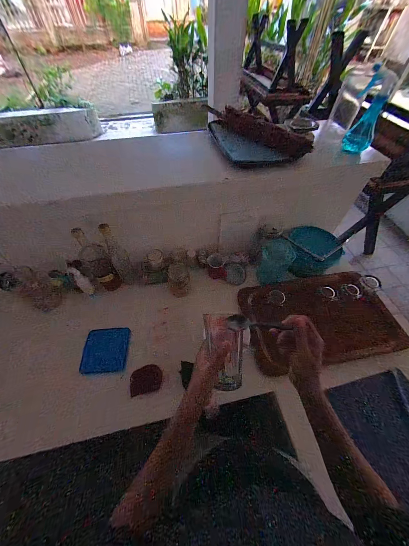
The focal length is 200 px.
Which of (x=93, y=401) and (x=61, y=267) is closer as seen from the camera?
(x=93, y=401)

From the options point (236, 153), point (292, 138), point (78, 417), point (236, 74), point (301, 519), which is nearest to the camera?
point (301, 519)

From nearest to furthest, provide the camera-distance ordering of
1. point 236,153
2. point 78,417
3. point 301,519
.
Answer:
point 301,519 → point 78,417 → point 236,153

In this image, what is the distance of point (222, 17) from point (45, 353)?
8.735 ft

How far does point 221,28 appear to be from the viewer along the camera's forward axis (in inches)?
67.63

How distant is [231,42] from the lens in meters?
1.791

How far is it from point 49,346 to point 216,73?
259.3cm

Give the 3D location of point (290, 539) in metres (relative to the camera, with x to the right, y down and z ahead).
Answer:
(0.126, 0.391, 0.295)

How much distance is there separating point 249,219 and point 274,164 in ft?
0.655

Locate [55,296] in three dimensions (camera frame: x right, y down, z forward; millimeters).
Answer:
(-510, 80, 685)

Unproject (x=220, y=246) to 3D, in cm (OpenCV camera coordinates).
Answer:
(6.4, -10.8, 80.7)

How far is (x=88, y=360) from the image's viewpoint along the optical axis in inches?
24.83

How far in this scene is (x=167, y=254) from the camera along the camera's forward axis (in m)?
0.778

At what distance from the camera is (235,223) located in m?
0.787

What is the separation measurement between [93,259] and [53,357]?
331mm

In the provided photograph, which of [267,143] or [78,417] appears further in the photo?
[267,143]

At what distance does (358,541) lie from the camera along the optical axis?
273 millimetres

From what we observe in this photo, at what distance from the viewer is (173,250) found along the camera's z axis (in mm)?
784

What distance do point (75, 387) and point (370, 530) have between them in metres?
0.707

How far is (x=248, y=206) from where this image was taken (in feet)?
2.487

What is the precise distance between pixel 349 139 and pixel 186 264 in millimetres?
701

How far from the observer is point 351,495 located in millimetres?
301
